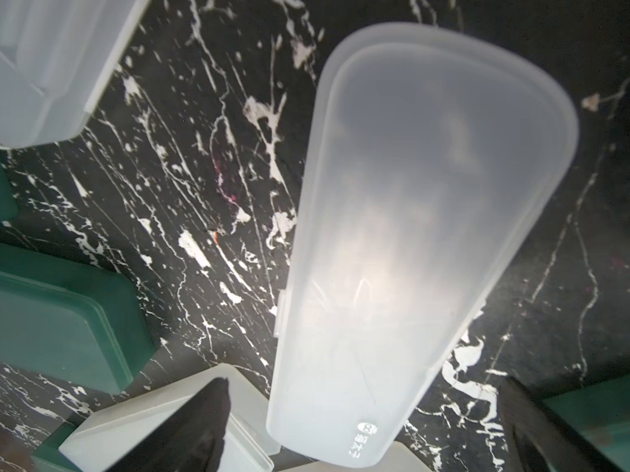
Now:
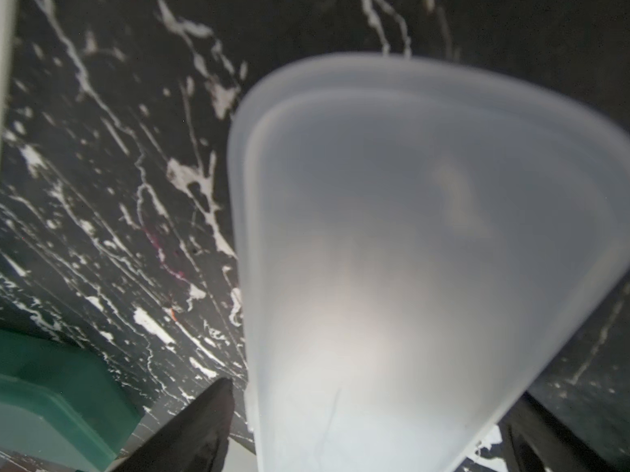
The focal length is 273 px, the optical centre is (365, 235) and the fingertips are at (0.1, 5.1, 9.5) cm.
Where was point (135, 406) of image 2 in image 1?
[152, 338]
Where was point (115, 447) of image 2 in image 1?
[133, 372]
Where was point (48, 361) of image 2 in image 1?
[90, 278]
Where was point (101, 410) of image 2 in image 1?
[128, 333]
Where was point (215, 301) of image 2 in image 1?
[257, 224]
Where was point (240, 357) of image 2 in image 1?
[267, 281]
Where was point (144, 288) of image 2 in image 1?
[196, 211]
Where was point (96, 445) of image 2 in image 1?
[120, 365]
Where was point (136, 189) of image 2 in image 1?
[214, 120]
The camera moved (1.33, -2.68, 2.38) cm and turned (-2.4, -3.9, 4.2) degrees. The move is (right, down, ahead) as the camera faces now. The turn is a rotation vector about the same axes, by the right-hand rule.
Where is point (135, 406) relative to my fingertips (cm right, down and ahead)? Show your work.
Match in image 1: (152, 338)
Lens distortion: small
With the camera's turn undone = (152, 338) rotated by (2.4, 3.9, -4.2) degrees = (190, 334)
Parallax in y = 334 - 406 = -72 px
Pixels from centre = 334 - 235 = 99 px
Depth = (focal length * move down - pixels from centre * move ahead) / parallax = (273 * (-2.68) - 99 * 2.38) / (-72) = (-731.64 - 235.62) / (-72) = -967.26 / (-72) = 13.4 cm
Right of the camera ≈ -11.3 cm
Down from the camera ≈ 7.9 cm
From the fingertips = (right, down, depth) - fingertips = (-11.3, 7.9, 13.4) - (0.1, 5.1, 9.5) = (-11.4, 2.8, 3.9) cm
Between the fingers? no
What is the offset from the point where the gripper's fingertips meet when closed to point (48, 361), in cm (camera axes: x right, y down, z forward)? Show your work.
Match in image 1: (90, 278)
Lens distortion: small
With the camera's turn undone = (90, 278) rotated by (2.4, 3.9, -4.2) degrees = (130, 282)
Parallax in x = 130 - 48 = 82 px
Pixels from centre = 130 - 365 = -235 px
Depth = (focal length * move right - pixels from centre * move ahead) / parallax = (273 * 1.33 - (-235) * 2.38) / 82 = (363.09 - (-559.3)) / 82 = 922.39 / 82 = 11.2 cm
Right of the camera ≈ -13.0 cm
Down from the camera ≈ 4.9 cm
From the fingertips = (right, down, depth) - fingertips = (-13.0, 4.9, 11.2) - (0.1, 5.1, 9.5) = (-13.1, -0.2, 1.7) cm
Between the fingers? no
